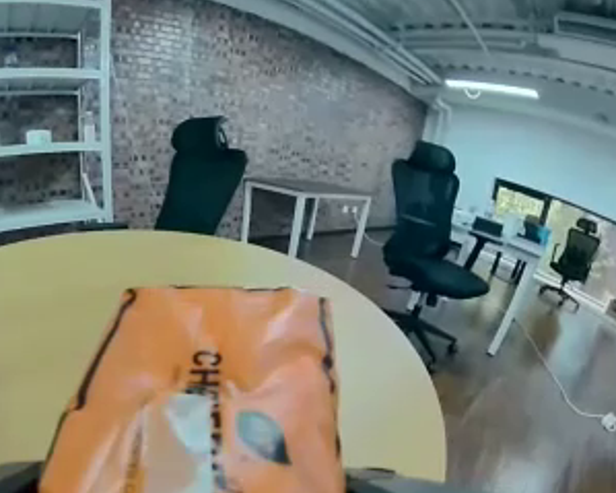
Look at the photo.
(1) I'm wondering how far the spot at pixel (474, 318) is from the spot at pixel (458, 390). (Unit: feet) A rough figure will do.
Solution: about 4 feet
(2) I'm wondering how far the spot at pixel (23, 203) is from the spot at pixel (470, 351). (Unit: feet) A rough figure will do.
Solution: about 11 feet
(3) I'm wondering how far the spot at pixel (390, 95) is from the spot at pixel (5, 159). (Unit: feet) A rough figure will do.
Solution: about 16 feet
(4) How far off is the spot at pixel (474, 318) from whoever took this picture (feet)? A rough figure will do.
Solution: about 9 feet
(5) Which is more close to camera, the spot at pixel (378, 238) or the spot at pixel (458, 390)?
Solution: the spot at pixel (458, 390)
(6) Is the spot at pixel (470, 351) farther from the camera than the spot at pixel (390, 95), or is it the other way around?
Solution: the spot at pixel (390, 95)
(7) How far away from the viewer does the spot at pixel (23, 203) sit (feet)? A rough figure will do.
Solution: about 5 feet
